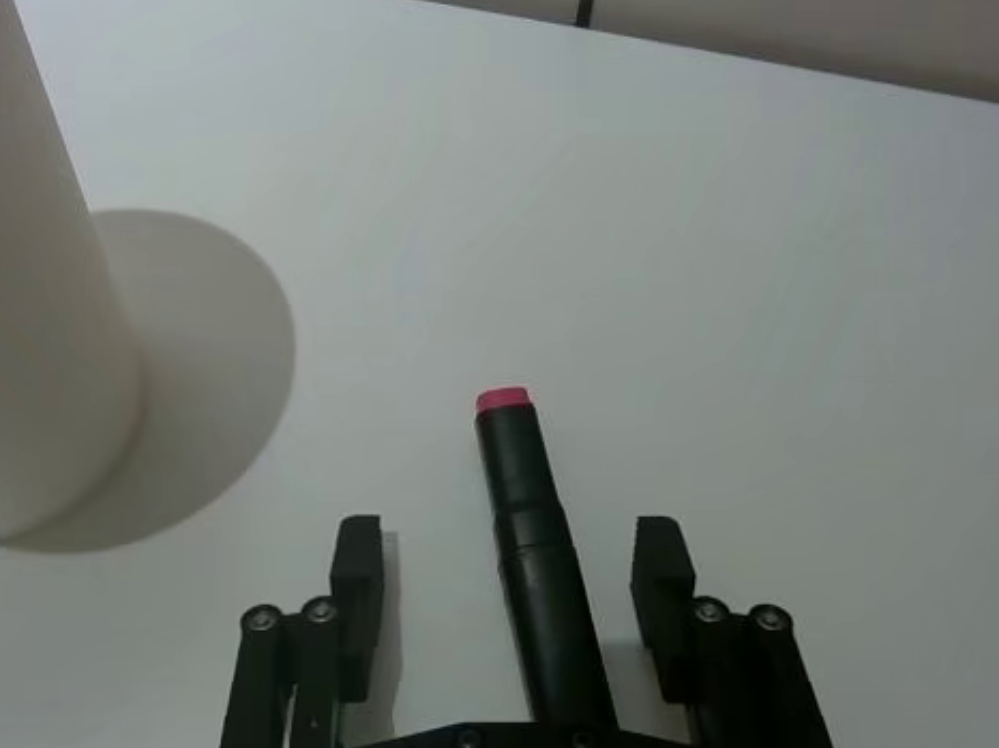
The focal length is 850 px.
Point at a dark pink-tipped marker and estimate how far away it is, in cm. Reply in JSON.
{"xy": [519, 481], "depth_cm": 17.7}
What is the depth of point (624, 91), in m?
0.26
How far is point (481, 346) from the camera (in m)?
0.21
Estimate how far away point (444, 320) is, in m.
0.21
